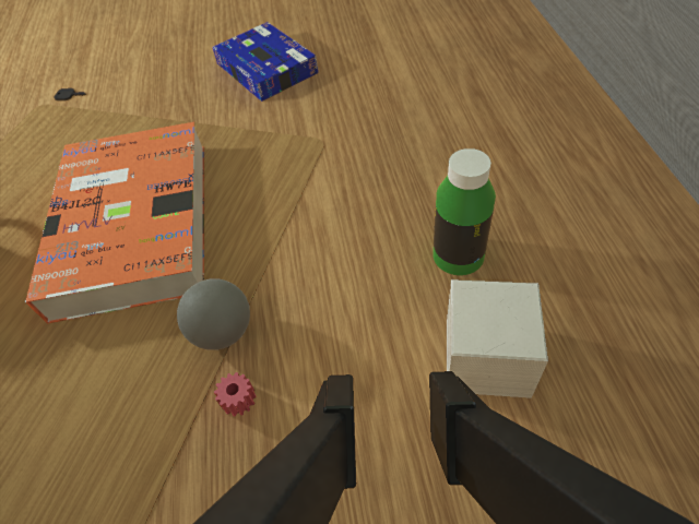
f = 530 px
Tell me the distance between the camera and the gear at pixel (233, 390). The gear at pixel (233, 390) sits about 0.406m away.
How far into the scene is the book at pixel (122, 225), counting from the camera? Approximately 0.485m.
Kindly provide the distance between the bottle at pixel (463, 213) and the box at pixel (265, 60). It's about 0.377m.
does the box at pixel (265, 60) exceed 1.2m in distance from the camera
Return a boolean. False
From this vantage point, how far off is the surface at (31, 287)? I'd estimate 0.449m.
